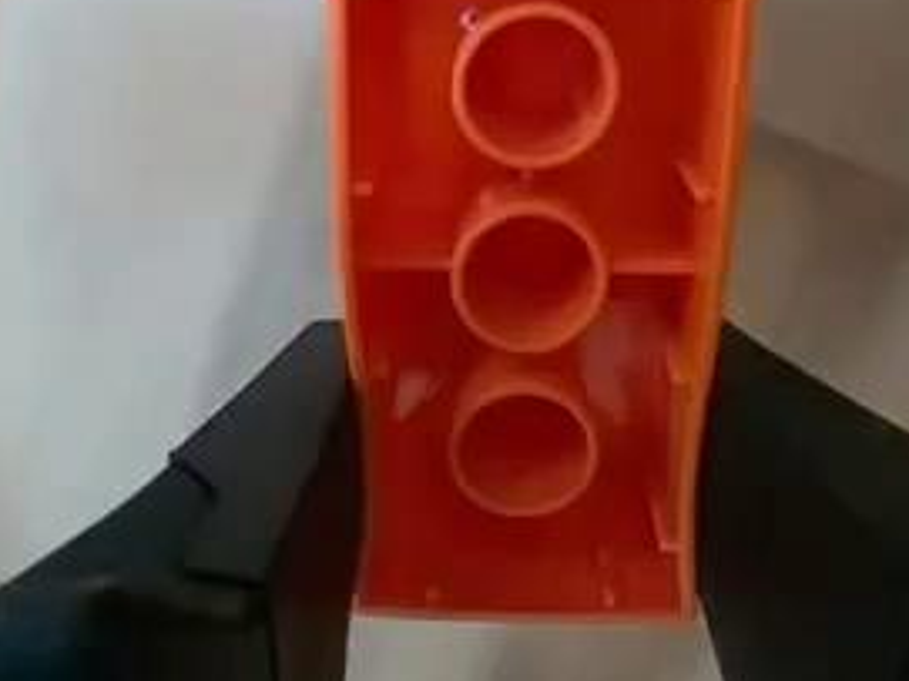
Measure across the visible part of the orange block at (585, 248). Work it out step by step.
Actual size ≈ 3.1 cm
Endpoints: (340, 248), (726, 248)
Size in the image = 726 - 340 = 386 px
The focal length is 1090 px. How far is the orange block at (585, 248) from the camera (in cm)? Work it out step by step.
Depth = focal length × actual size / size in the image = 1090 × 3.1 / 386 = 8.8 cm
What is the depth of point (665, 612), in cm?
9.5
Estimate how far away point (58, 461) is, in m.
0.168
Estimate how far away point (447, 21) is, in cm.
8.9
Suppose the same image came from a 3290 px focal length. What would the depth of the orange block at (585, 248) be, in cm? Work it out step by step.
Depth = focal length × actual size / size in the image = 3290 × 3.1 / 386 = 26.4 cm
